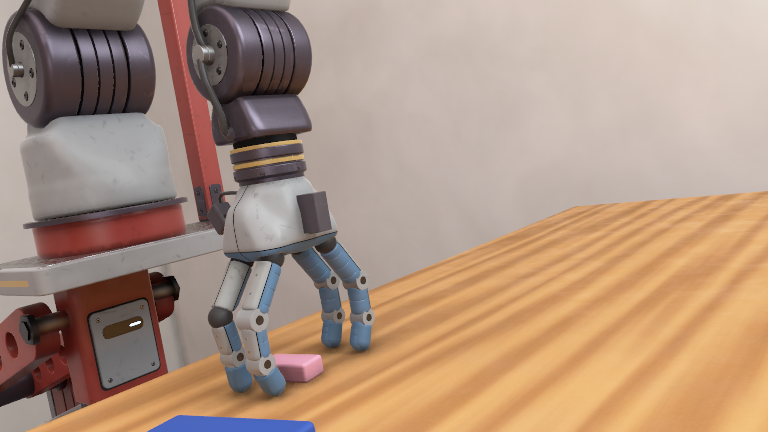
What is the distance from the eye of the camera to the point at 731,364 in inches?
15.93

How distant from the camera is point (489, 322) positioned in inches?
23.10

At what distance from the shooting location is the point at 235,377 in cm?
49.4

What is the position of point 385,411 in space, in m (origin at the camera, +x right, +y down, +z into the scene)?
(0.001, 0.130, 0.419)

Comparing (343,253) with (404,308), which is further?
(404,308)

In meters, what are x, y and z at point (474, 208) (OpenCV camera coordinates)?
(0.268, -0.022, 1.863)

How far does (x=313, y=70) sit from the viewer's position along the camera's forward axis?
7.116 feet

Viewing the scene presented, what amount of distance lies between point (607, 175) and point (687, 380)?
4.218 feet

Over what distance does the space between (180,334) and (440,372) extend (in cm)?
274.4

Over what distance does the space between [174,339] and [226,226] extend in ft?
8.851

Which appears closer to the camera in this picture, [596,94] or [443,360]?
[443,360]

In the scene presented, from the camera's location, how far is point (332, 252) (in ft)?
1.746

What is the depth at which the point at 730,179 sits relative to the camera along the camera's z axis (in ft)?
4.693

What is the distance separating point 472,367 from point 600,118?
4.149 ft

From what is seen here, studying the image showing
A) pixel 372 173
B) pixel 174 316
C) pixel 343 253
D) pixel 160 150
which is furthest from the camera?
pixel 174 316

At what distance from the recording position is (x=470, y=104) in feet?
5.945

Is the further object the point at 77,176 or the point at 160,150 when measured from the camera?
the point at 160,150

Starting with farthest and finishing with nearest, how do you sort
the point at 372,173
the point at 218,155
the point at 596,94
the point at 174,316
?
the point at 174,316 > the point at 218,155 > the point at 372,173 > the point at 596,94

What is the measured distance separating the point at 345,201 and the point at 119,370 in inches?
57.71

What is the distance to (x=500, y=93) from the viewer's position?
1748 mm

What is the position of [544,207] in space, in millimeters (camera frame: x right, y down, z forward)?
(440, -23, 1724)

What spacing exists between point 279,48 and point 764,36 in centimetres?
126.3

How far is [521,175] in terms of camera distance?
175.1cm
